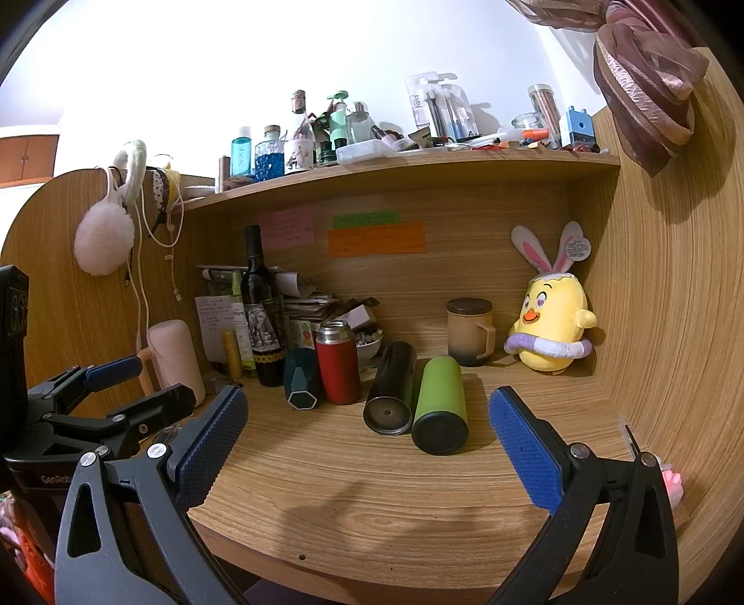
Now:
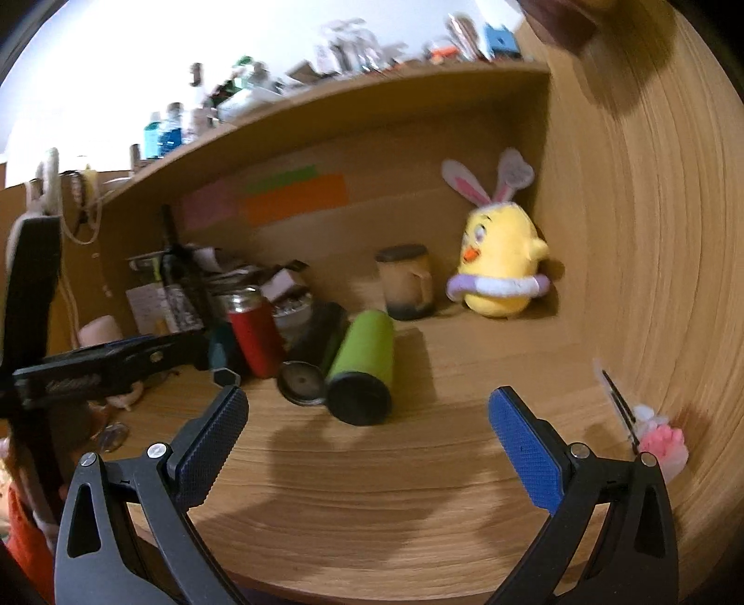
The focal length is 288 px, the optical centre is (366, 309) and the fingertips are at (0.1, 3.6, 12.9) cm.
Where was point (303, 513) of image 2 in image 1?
[392, 524]
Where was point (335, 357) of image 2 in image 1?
[417, 394]
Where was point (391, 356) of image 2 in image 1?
[464, 398]
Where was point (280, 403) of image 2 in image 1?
[359, 429]
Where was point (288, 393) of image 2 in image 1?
[370, 422]
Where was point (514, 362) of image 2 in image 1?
[554, 412]
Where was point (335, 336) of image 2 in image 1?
[410, 374]
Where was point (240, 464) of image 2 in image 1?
[324, 481]
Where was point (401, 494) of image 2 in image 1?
[472, 510]
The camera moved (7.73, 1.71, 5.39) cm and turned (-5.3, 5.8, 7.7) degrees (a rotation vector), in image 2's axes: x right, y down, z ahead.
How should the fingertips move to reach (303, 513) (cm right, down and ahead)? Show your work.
Same point in image 1: (392, 524)
Lens distortion: too large to triangulate
Depth ≈ 18.0 cm
Right of the camera ≈ -4.9 cm
Down from the camera ≈ 16.1 cm
Offset = (right, down, depth) - fingertips = (-4.9, 16.1, 18.0) - (0.1, 3.6, 12.9) = (-5.0, 12.5, 5.1) cm
If I closed now, would that point be between the fingertips? no
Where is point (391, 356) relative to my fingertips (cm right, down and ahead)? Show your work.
Same point in image 1: (464, 398)
Lens distortion: too large to triangulate
Depth ≈ 31.8 cm
Right of the camera = (x - centre x) · depth / focal length = (391 - 366) · 31.8 / 288 = 2.8 cm
Down from the camera = (y - centre y) · depth / focal length = (356 - 309) · 31.8 / 288 = 5.2 cm
Offset = (right, down, depth) - fingertips = (2.8, 5.2, 31.8) - (0.1, 3.6, 12.9) = (2.7, 1.6, 18.9) cm
If I closed now, would that point be between the fingertips? no
